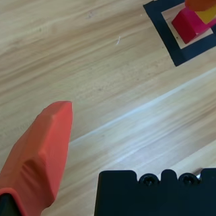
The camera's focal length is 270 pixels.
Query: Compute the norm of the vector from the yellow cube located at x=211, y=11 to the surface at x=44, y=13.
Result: about 21.8 cm
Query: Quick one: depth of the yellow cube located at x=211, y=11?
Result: about 30.1 cm
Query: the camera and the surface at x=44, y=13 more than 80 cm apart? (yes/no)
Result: no
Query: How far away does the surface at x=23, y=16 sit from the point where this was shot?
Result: about 35.9 cm
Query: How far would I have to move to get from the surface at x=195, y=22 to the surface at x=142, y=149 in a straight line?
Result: about 18.4 cm
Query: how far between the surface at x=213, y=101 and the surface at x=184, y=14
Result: about 12.9 cm
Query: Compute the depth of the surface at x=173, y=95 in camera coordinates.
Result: about 36.7 cm
